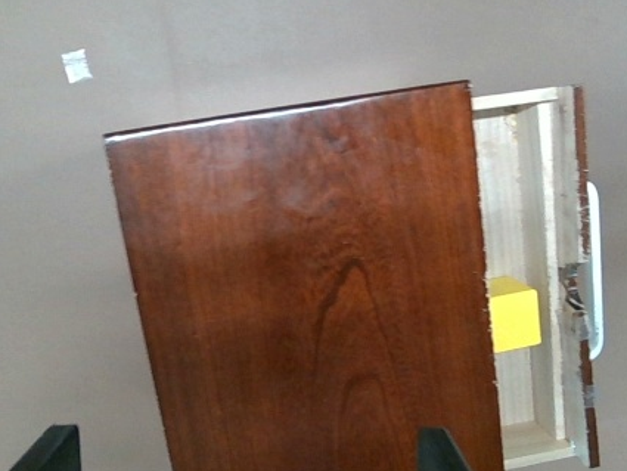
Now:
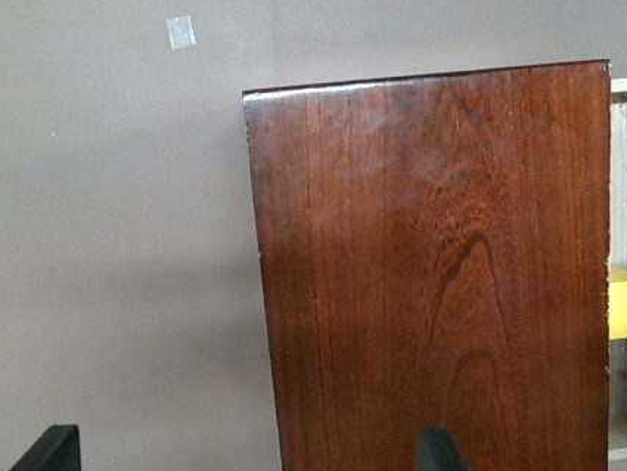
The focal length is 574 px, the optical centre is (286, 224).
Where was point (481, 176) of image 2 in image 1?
[351, 203]
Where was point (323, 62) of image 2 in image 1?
[223, 87]
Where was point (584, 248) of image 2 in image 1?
[461, 267]
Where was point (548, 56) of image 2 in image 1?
[447, 68]
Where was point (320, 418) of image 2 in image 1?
[212, 450]
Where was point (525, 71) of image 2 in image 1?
[385, 97]
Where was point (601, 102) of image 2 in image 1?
[464, 123]
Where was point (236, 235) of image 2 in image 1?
hidden
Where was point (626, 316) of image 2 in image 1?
[518, 326]
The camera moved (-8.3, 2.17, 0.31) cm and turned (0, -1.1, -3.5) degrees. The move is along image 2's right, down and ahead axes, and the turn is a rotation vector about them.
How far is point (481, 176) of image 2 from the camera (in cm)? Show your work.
In image 1: (351, 203)
Lens distortion: small
Without the rotation = (351, 203) rotated by (0, 1.1, 3.5) degrees = (363, 207)
Shift in x = 363 - 481 = -118 px
Pixels from centre = 363 - 286 = 77 px
Depth = (focal length * move right - pixels from centre * move ahead) / shift = (574 * (-8.3) - 77 * 0.31) / (-118) = (-4764.2 - 23.87) / (-118) = -4788.07 / (-118) = 40.6 cm
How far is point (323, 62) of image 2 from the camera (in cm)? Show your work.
In image 1: (223, 87)
Lens distortion: small
Without the rotation = (223, 87) rotated by (0, 1.1, 3.5) degrees = (243, 84)
Shift in x = 243 - 323 = -80 px
Pixels from centre = 243 - 286 = -43 px
Depth = (focal length * move right - pixels from centre * move ahead) / shift = (574 * (-8.3) - (-43) * 0.31) / (-80) = (-4764.2 - (-13.33)) / (-80) = -4750.87 / (-80) = 59.4 cm
